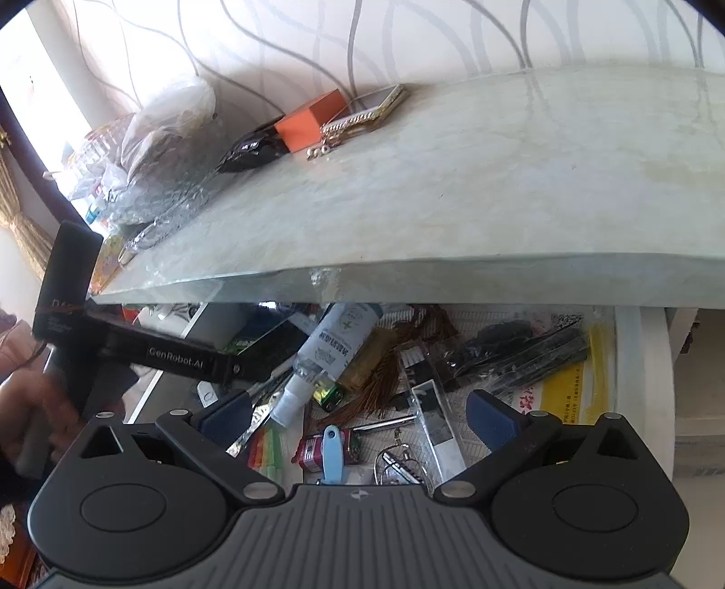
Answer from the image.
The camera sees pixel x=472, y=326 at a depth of 262 millimetres.
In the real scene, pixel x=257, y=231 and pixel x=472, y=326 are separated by 193 millimetres, point to point.
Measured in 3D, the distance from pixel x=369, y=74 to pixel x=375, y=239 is 393 millimetres.
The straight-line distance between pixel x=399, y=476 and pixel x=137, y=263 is 548 millimetres.
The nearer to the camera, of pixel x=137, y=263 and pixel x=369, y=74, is pixel x=369, y=74.
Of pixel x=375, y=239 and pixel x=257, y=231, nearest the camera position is pixel x=375, y=239.
